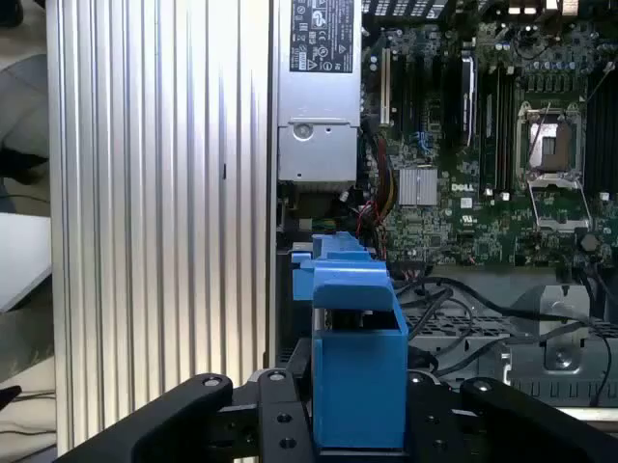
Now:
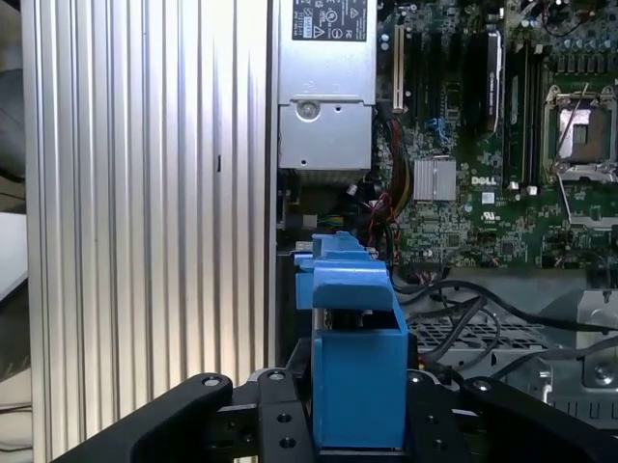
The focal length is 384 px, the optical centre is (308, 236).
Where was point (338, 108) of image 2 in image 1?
[328, 129]
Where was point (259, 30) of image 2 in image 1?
[260, 51]
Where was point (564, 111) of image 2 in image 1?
[534, 125]
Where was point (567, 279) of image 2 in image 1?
[538, 276]
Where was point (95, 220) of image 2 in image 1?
[112, 223]
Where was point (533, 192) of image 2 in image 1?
[506, 198]
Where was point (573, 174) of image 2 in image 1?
[542, 181]
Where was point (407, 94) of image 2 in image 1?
[393, 110]
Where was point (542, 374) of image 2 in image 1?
[503, 356]
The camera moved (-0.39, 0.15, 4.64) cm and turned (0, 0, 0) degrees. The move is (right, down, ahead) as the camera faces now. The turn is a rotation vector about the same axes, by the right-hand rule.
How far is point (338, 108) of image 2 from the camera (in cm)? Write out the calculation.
In image 1: (328, 129)
Lens distortion: small
With the camera's turn undone = (328, 129) rotated by (0, 0, 0) degrees = (328, 129)
Shift in y = 129 - 108 = 21 px
Pixels from centre = 129 - 236 = -107 px
Depth = (focal length * move down - pixels from centre * move ahead) / shift = (384 * 0.15 - (-107) * 4.64) / 21 = (57.6 - (-496.48)) / 21 = 554.08 / 21 = 26.4 cm
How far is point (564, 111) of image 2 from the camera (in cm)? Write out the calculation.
In image 1: (534, 125)
Lens distortion: small
With the camera's turn undone = (534, 125) rotated by (0, 0, 0) degrees = (534, 125)
Shift in x = 534 - 564 = -30 px
Pixels from centre = 534 - 308 = 226 px
Depth = (focal length * move right - pixels from centre * move ahead) / shift = (384 * (-0.39) - 226 * 4.64) / (-30) = (-149.76 - 1048.64) / (-30) = -1198.4 / (-30) = 39.9 cm
